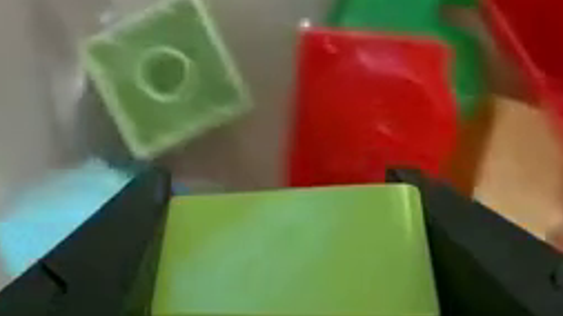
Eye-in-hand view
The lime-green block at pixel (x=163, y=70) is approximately 32 mm in width.
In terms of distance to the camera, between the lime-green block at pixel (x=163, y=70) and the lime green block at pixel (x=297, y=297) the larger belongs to the lime-green block.
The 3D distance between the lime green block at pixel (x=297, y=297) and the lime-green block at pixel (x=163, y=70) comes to 108 mm.
